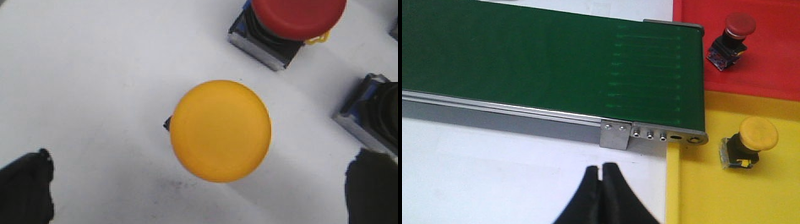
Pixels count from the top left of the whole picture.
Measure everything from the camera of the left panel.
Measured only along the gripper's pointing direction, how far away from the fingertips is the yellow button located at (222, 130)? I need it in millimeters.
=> Around 41mm to go.
